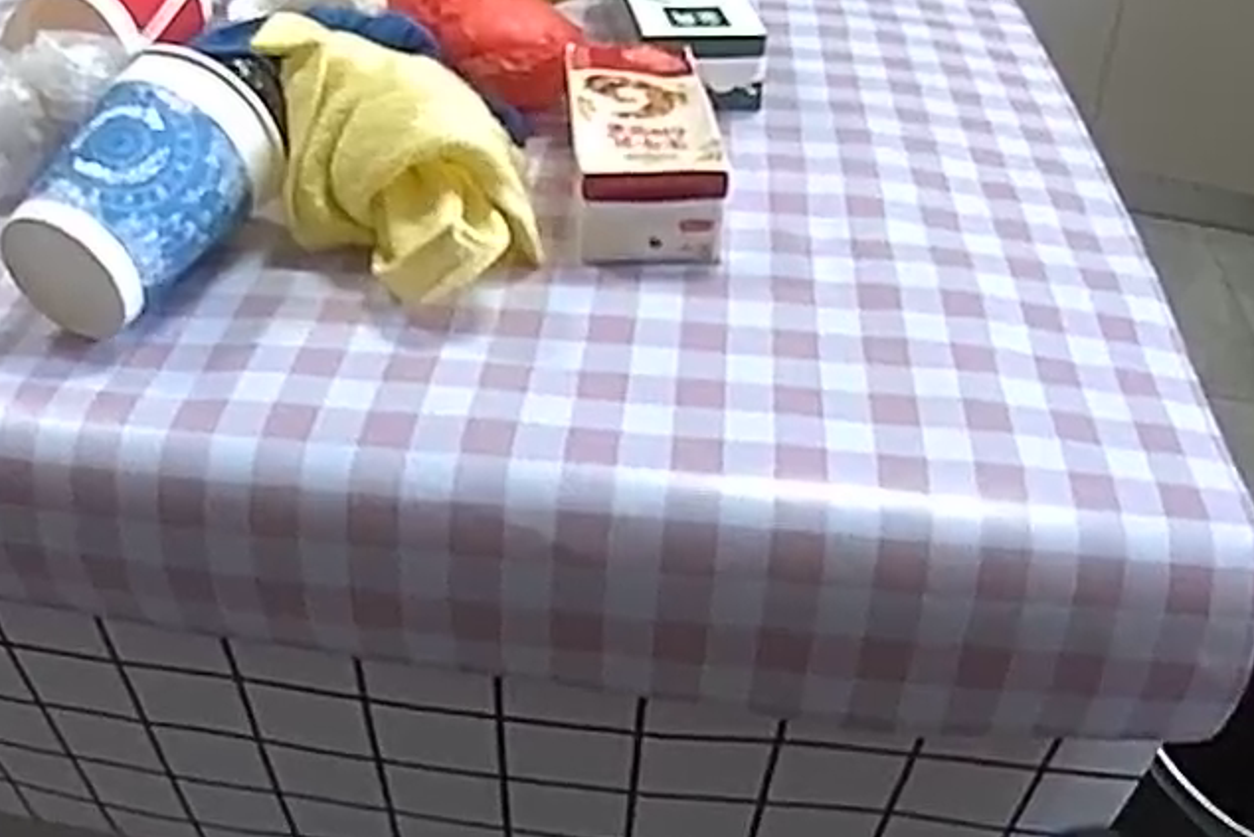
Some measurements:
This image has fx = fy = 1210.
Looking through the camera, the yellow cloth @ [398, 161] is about 39 cm away.
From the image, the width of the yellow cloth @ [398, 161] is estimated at 8 cm.
